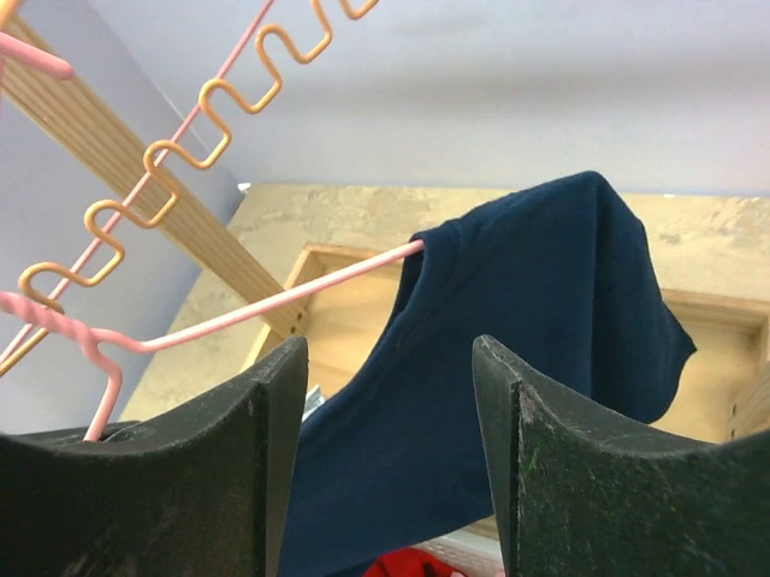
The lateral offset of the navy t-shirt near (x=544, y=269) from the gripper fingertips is 7.3 centimetres to the right.
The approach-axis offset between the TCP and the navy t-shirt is 6.7 centimetres.
